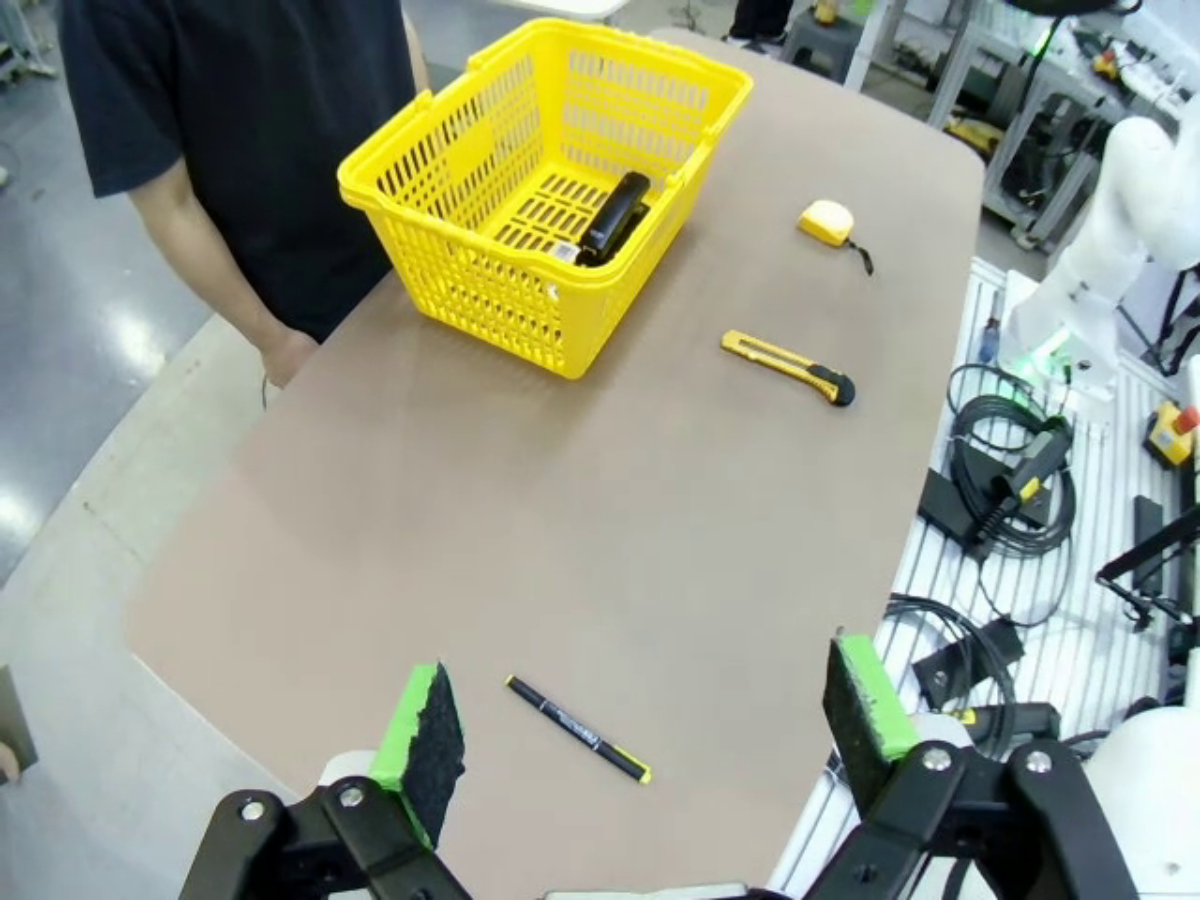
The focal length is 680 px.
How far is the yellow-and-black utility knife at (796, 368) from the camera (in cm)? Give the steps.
True size ≈ 14.4 cm
Edges: (726, 333), (854, 397)
Size in pixels = √((854 − 726)² + (397 − 333)²) = 143 px
Depth = focal length × true size / size in pixels = 680 × 14.4 / 143 = 68.5 cm
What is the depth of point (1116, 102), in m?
1.46
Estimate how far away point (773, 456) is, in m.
0.62
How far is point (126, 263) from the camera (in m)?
1.86
